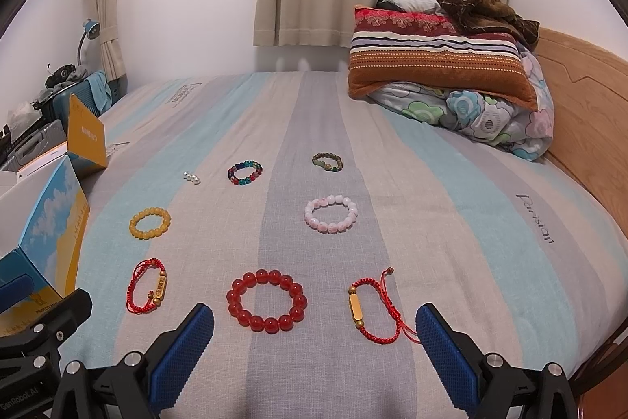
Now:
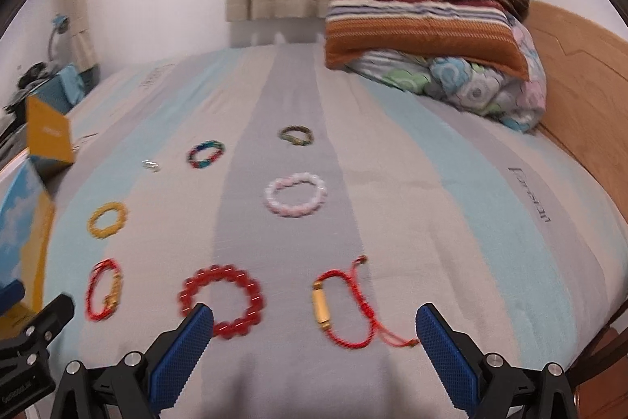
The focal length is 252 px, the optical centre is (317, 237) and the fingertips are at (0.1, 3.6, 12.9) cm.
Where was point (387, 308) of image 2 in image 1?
[410, 312]
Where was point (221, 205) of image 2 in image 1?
[264, 219]
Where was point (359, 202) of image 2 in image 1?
[385, 222]
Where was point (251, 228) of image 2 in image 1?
[293, 240]
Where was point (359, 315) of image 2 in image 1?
[387, 316]
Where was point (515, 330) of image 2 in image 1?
[519, 335]
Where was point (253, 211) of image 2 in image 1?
[294, 226]
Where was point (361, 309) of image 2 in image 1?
[389, 312]
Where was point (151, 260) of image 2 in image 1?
[197, 262]
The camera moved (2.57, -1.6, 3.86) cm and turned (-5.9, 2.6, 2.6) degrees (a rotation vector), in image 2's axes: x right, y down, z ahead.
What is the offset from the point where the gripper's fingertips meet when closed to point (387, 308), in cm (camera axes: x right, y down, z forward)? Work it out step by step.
Match in image 1: (410, 312)
Lens distortion: small
Without the rotation = (410, 312) rotated by (5.9, -2.6, -2.6) degrees = (398, 280)
Disparity in y = 280 - 308 = -28 px
Pixels from centre = 280 - 237 = 43 px
Depth = (focal length × move down - pixels from centre × move ahead) / disparity = (252 × (-1.6) - 43 × 3.86) / (-28) = (-403.2 - 165.98) / (-28) = -569.18 / (-28) = 20.3 cm
Right of the camera ≈ 6.0 cm
Down from the camera ≈ 6.1 cm
From the fingertips = (right, down, depth) - fingertips = (6.0, 6.1, 20.3) - (0.1, 3.6, 12.9) = (5.9, 2.5, 7.4) cm
Between the fingers? no
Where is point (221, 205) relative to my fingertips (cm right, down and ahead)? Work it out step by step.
Match in image 1: (264, 219)
Lens distortion: too large to triangulate
Depth ≈ 27.6 cm
Right of the camera ≈ -11.1 cm
Down from the camera ≈ -3.7 cm
From the fingertips = (right, down, depth) - fingertips = (-11.1, -3.7, 27.6) - (0.1, 3.6, 12.9) = (-11.2, -7.3, 14.7) cm
Between the fingers? no
